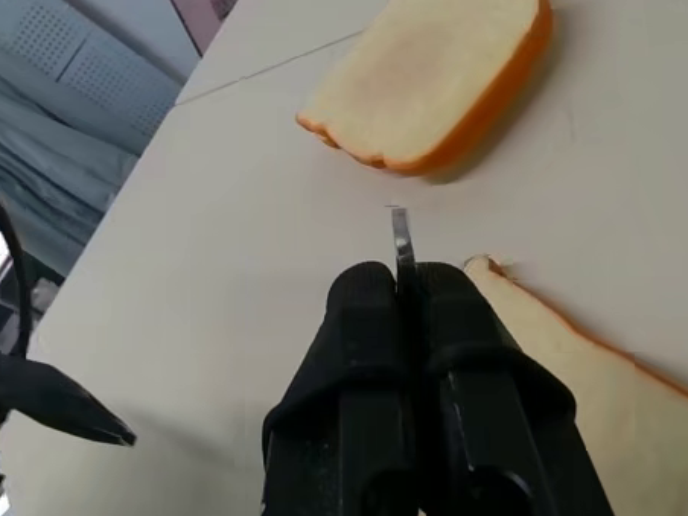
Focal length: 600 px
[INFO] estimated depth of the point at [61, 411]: 18.7 cm
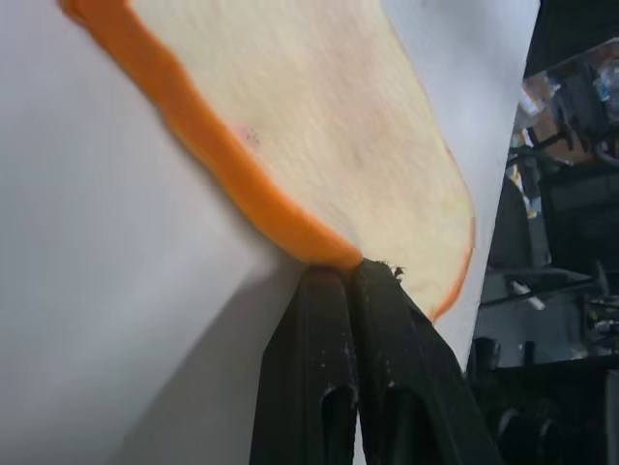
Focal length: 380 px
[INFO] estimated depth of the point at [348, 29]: 11.9 cm
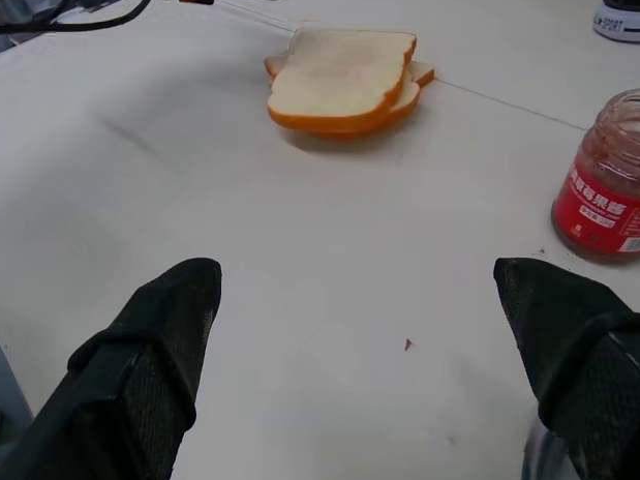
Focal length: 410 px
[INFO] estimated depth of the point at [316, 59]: 37.5 cm
